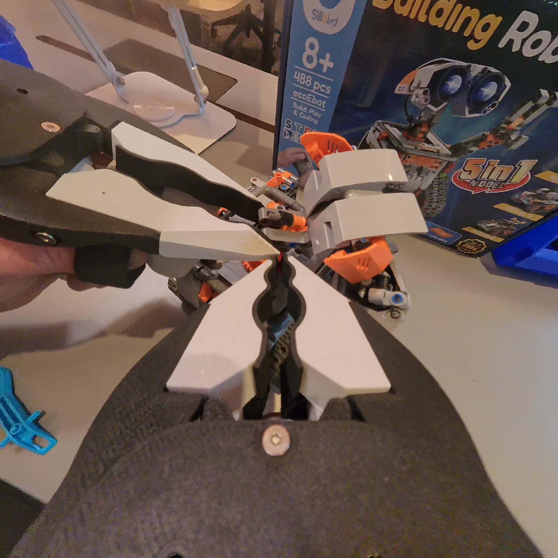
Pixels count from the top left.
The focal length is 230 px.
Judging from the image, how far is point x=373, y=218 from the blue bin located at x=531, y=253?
~306 millimetres
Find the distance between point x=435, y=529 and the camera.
~39 millimetres
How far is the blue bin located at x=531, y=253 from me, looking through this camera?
~280 millimetres
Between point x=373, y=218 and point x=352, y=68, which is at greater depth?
point x=352, y=68
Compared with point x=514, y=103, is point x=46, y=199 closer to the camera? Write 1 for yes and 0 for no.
1
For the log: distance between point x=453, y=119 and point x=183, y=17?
~2394 millimetres
